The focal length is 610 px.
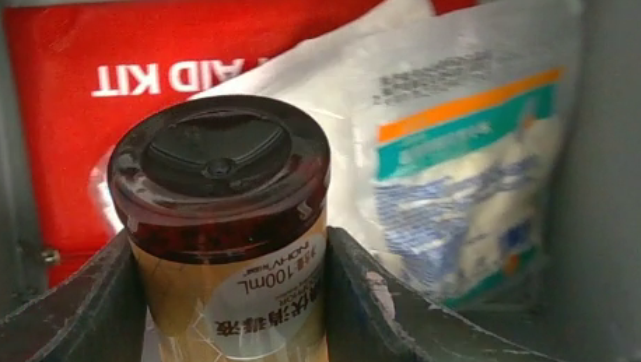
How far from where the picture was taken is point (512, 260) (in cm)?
25.5

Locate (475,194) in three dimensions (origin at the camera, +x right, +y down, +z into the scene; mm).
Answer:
(54, 5, 224)

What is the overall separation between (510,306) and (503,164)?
0.08 m

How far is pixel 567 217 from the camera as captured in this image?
244mm

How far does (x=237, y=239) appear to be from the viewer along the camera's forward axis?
111mm

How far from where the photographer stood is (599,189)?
0.21 metres

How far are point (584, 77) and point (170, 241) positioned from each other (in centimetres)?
17.6

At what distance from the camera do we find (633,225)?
186 millimetres

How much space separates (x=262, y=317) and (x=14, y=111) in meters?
0.19

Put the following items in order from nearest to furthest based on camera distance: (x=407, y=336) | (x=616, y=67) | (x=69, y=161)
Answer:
1. (x=407, y=336)
2. (x=616, y=67)
3. (x=69, y=161)

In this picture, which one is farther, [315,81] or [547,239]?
[547,239]

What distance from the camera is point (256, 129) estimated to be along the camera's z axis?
13.0cm

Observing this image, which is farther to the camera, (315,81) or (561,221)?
(561,221)

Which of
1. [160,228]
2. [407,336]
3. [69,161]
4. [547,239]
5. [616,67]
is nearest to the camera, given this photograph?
[407,336]

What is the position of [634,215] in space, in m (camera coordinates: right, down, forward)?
(0.089, 0.010, 0.186)

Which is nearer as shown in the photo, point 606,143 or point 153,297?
point 153,297

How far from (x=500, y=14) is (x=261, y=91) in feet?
0.28

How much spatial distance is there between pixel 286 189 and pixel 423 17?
139 millimetres

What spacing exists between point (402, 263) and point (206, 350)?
0.368ft

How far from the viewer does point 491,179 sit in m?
0.23

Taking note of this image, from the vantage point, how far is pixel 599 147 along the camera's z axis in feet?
0.70

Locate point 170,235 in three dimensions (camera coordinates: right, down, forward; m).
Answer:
(-0.028, 0.010, 0.111)

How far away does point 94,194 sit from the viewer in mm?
248
